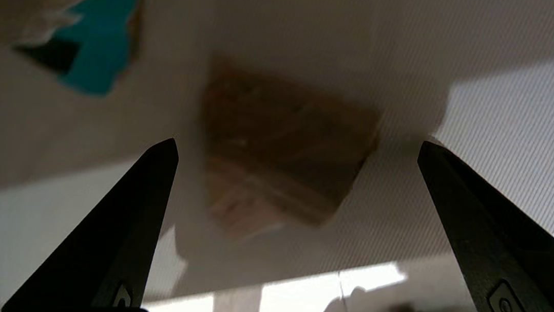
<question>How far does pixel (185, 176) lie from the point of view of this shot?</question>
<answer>14.0 cm.</answer>
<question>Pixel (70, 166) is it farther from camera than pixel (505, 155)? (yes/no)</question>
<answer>Yes.</answer>
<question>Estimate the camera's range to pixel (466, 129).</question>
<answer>14.0 cm.</answer>
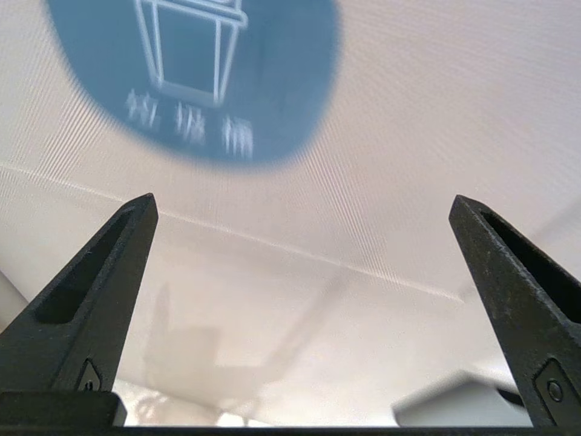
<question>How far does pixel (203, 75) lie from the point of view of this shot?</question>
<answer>15.0 cm.</answer>
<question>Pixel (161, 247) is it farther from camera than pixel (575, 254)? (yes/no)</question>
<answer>Yes.</answer>
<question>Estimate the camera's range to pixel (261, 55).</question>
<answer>13.9 cm.</answer>
